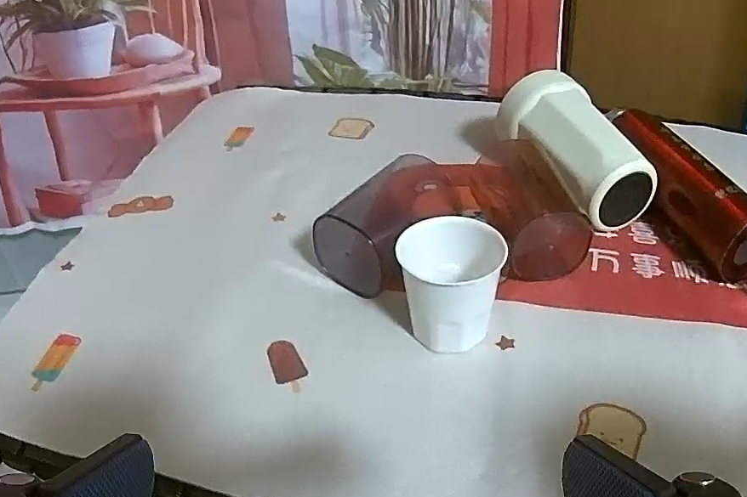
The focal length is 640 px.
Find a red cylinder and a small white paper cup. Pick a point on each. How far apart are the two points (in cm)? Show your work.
Red cylinder: pixel (727, 226), depth ≈ 41.7 cm
Small white paper cup: pixel (453, 261), depth ≈ 40.3 cm
Gap in the image plane ≈ 21.8 cm
Depth gap = 41.7 − 40.3 = 1.4 cm
Total distance = √(gap in the image plane² + depth gap²) = √(21.8² + 1.4²) = 21.8 cm
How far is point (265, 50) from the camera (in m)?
0.87
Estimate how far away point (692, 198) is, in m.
0.45
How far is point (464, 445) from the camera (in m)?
0.35
